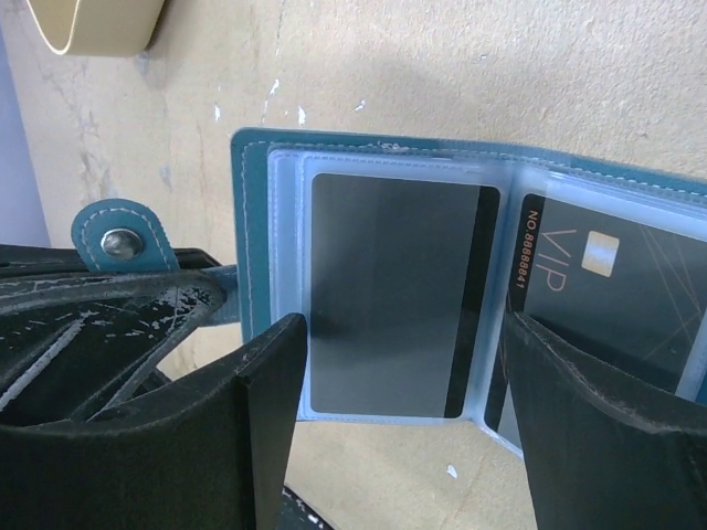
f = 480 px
Question: Are the gripper and the card holder at <415, 195> aligned to within 50 mm?
Answer: Yes

Question: The tan tray at <86, 27> closer than 100 mm to the fingertips?
Answer: No

Question: What forward distance along the approach axis separates the fingertips from the card holder at <415, 195>? Use millimeters. No need to be exact. Tell me briefly.
Answer: The card holder at <415, 195>: 19 mm.

